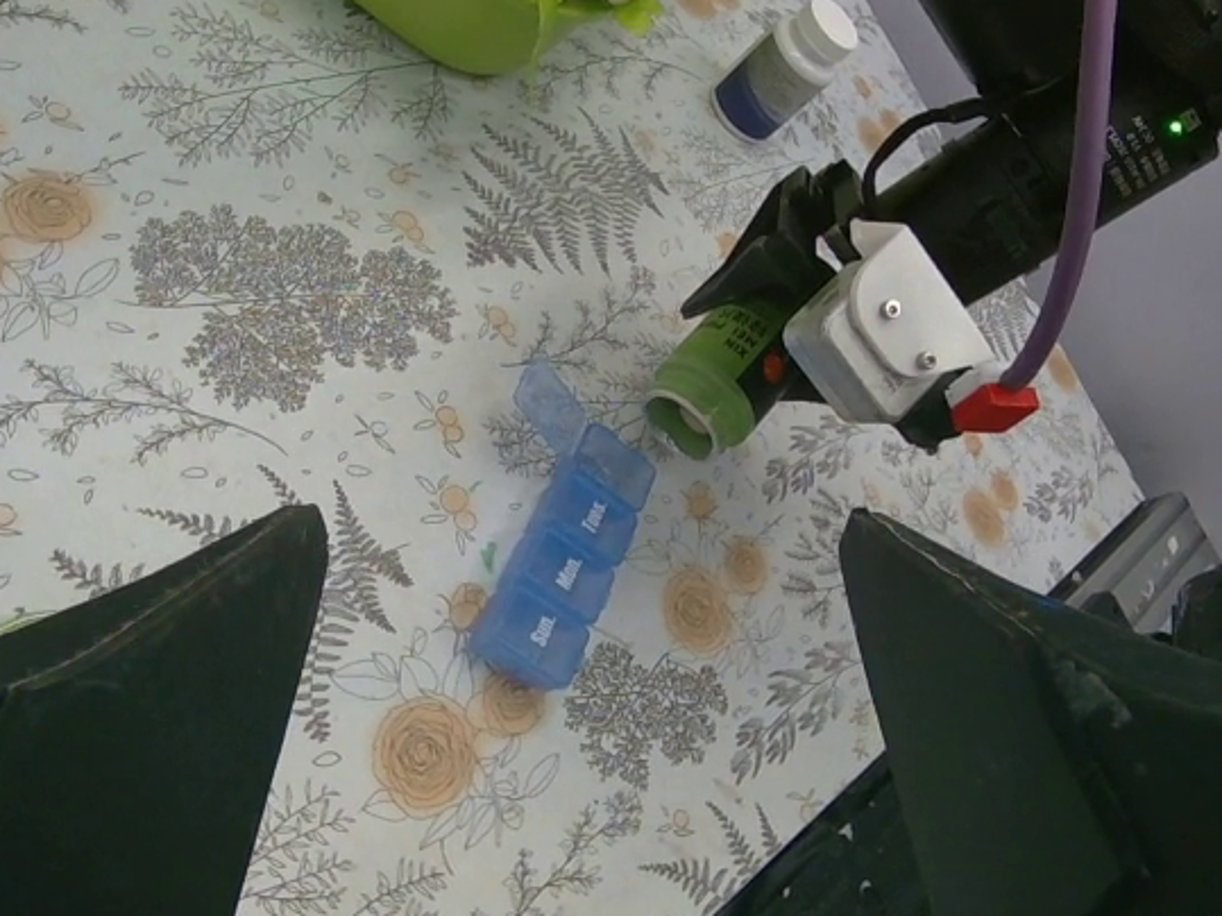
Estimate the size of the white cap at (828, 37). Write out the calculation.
Actual span ~ 3.7 cm
Endpoints: (801, 10), (846, 55)
Span in the image = sqrt((846 - 801)**2 + (55 - 10)**2) = 64 px
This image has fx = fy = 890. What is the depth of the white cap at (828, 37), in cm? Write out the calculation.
Depth = focal length * actual span / span in the image = 890 * 3.7 / 64 = 51.5 cm
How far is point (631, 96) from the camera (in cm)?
53.1
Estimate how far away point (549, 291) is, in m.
0.436
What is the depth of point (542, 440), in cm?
39.9
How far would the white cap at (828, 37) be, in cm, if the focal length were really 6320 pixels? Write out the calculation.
Depth = focal length * actual span / span in the image = 6320 * 3.7 / 64 = 365.4 cm
